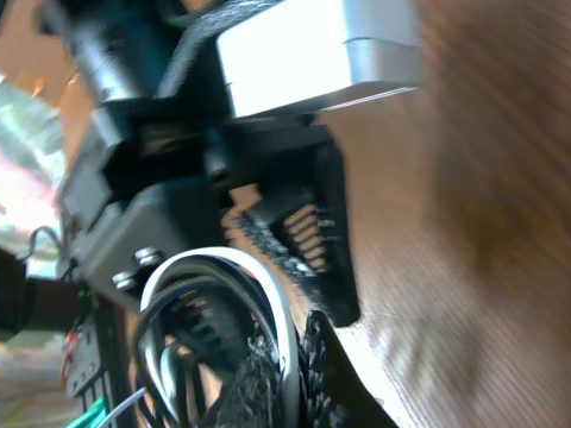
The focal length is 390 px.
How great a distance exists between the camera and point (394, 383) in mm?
247

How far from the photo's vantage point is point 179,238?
0.11m

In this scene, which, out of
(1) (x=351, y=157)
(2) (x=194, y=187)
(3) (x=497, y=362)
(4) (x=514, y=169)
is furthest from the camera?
(1) (x=351, y=157)

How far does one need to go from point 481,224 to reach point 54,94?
2.984 ft

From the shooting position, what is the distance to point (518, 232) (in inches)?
8.93

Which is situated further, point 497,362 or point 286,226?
point 497,362

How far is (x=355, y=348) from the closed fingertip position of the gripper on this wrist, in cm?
19.1

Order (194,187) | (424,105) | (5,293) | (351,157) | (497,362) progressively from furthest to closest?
(5,293), (351,157), (424,105), (497,362), (194,187)

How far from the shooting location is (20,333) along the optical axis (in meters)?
0.40

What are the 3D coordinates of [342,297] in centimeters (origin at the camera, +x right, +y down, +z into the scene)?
(2.4, 3.6, 16.6)

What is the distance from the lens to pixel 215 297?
11.7cm

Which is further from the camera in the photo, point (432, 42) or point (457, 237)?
point (432, 42)

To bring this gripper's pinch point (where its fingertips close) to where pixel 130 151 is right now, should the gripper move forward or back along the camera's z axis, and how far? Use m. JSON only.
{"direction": "forward", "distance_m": 0.018}

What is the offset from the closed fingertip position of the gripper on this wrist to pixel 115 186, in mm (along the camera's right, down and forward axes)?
(-52, -43, 23)

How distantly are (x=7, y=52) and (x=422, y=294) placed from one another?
2.899 ft

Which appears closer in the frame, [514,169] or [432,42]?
[514,169]

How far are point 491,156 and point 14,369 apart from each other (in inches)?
65.99

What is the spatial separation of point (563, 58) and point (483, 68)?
4.6cm

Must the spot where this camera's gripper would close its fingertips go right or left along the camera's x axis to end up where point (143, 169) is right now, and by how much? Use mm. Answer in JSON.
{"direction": "left", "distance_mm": 45}

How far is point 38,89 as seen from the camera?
819 millimetres

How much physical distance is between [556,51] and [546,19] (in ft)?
0.09

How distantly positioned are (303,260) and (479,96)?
7.21 inches

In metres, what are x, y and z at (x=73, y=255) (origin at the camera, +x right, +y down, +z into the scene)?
(-0.284, 0.055, 0.515)

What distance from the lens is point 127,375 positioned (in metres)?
0.42

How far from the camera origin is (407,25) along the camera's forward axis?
0.326ft

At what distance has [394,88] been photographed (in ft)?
0.32

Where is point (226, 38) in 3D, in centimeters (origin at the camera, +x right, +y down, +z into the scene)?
(-1.6, -4.9, 10.6)
